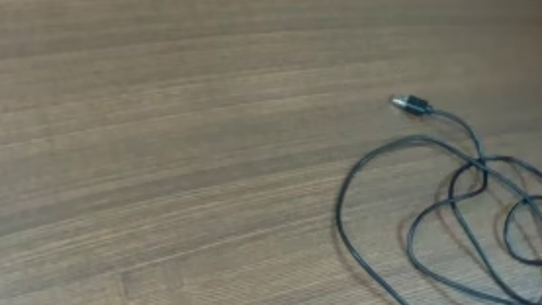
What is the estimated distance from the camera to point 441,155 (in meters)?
0.533

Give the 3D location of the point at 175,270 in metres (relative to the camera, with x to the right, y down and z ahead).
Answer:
(-0.063, 0.079, 0.417)

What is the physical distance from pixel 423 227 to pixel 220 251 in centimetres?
16.3

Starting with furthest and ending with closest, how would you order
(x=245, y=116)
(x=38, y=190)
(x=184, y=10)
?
(x=184, y=10), (x=245, y=116), (x=38, y=190)

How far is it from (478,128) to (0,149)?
1.278 feet

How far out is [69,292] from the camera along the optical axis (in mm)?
391

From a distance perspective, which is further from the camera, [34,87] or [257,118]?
[257,118]

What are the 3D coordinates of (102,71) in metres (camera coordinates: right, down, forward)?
(-0.128, -0.061, 0.490)

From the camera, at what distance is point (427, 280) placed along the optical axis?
0.462 meters

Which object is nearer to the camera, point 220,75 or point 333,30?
point 220,75

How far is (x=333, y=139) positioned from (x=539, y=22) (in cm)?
30.8

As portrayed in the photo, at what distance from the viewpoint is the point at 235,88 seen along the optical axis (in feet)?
1.688

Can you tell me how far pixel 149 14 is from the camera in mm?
533

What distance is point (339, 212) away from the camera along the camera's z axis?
475 millimetres

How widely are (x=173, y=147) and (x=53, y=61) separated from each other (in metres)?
0.112

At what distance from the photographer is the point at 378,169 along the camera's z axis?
50.8cm

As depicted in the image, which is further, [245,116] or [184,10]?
[184,10]

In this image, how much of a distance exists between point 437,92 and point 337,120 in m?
0.110

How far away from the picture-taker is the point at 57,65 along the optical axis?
0.483 meters

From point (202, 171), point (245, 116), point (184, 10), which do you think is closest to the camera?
point (202, 171)

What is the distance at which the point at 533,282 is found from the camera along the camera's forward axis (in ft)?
1.594

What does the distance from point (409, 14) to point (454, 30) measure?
0.048m

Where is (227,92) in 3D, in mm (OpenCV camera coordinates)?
(-34, -47, 509)
